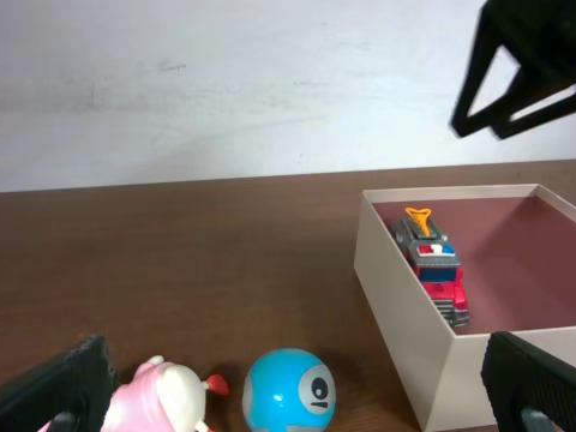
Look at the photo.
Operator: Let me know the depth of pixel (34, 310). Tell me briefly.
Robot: Pixel (34, 310) is at a depth of 14.2 inches.
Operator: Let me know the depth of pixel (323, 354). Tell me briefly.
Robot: Pixel (323, 354) is at a depth of 12.4 inches.
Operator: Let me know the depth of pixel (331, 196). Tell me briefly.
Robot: Pixel (331, 196) is at a depth of 22.6 inches.
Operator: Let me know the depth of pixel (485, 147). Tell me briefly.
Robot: Pixel (485, 147) is at a depth of 27.0 inches.
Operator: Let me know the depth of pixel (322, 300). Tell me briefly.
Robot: Pixel (322, 300) is at a depth of 14.7 inches.
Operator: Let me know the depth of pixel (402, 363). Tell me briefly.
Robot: Pixel (402, 363) is at a depth of 11.3 inches.
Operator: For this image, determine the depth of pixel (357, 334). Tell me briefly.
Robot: Seen from the camera, pixel (357, 334) lies at a depth of 13.2 inches.
